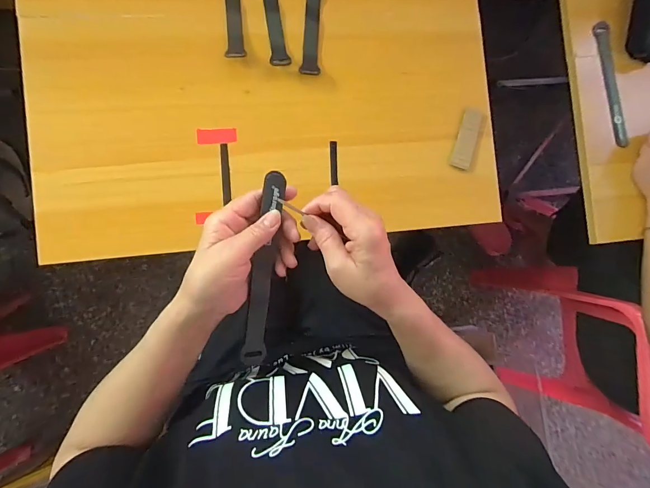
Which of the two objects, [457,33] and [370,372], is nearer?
[370,372]

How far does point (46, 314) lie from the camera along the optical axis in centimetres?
93.7

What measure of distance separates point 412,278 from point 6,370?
3.709ft

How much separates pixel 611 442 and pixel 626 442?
44 mm

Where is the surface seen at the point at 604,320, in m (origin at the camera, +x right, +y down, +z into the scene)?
(0.536, 0.147, 0.679)

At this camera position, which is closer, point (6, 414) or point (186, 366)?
point (186, 366)

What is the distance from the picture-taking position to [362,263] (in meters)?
0.307

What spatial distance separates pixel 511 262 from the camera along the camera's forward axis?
3.578ft

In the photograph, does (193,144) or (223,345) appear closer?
(193,144)

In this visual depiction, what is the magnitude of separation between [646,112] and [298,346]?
708mm

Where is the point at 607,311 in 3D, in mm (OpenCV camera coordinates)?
(529, 126, 662)

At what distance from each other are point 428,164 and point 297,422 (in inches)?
14.25

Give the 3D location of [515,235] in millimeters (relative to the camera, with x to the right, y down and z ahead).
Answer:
(581, -25, 1079)

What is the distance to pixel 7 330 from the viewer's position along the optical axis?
0.876m

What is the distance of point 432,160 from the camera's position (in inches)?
19.21

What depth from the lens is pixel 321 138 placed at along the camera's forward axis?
46.5 cm

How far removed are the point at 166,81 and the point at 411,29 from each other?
0.328 metres

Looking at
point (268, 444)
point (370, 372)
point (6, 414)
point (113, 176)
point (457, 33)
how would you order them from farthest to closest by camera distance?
1. point (6, 414)
2. point (457, 33)
3. point (113, 176)
4. point (370, 372)
5. point (268, 444)

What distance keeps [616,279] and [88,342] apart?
1241mm

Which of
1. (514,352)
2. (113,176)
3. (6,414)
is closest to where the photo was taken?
(113,176)

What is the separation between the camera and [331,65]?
465 millimetres

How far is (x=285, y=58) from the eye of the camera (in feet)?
1.505

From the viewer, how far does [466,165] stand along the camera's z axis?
489mm
